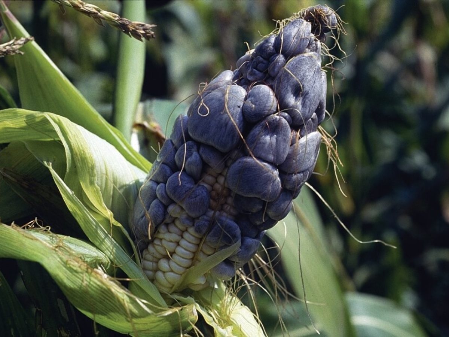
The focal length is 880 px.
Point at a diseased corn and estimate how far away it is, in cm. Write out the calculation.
Location: (236, 156)
Opposite edges: (155, 282), (330, 10)
Size in the image = sqrt((330 - 155)**2 + (282 - 10)**2) = 323 px
Physical size ~ 19.0 cm
Depth = focal length * physical size / size in the image = 880 * 19.0 / 323 = 51.8 cm
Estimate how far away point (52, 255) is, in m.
0.496
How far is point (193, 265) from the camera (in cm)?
54.2
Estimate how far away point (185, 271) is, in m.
0.539
